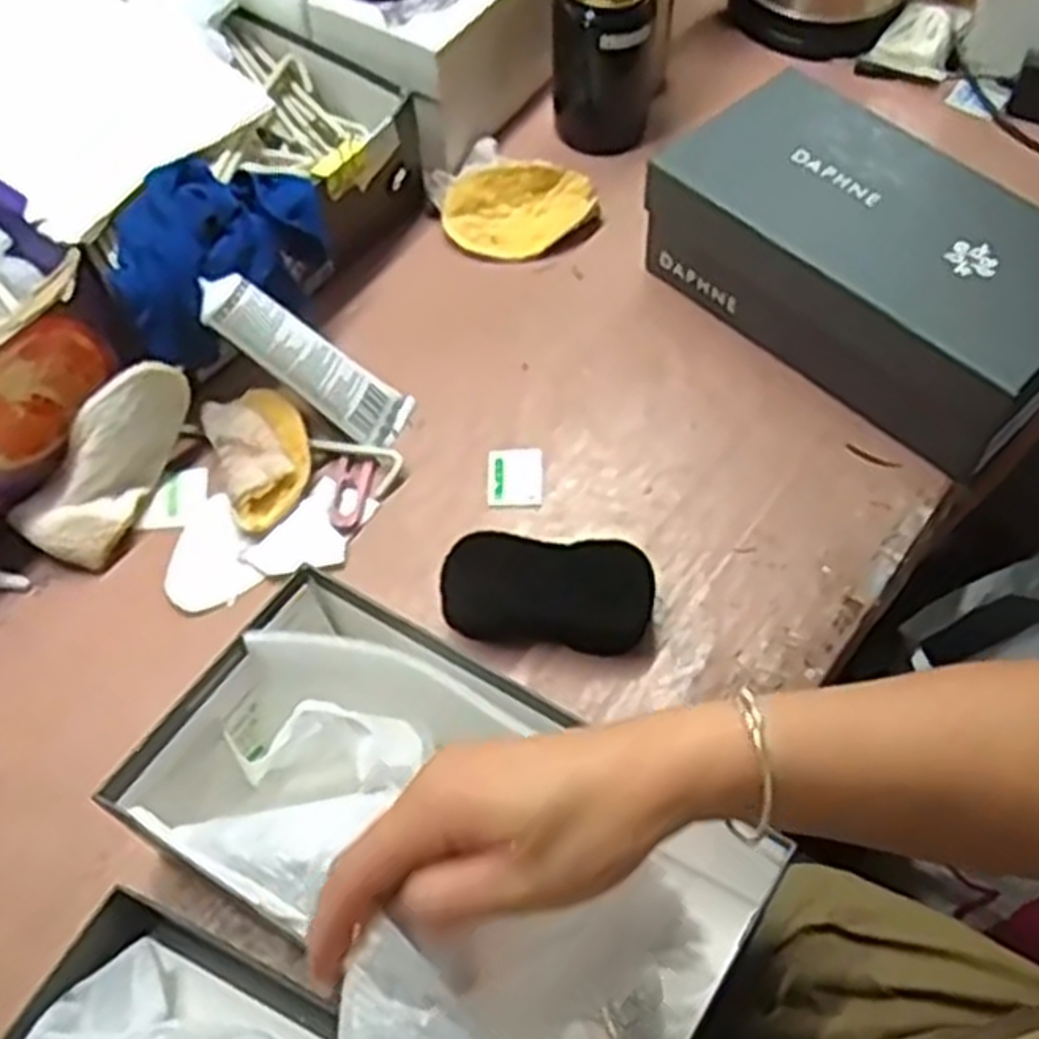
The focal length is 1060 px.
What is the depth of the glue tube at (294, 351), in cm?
68.0
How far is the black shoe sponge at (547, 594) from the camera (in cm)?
64.7
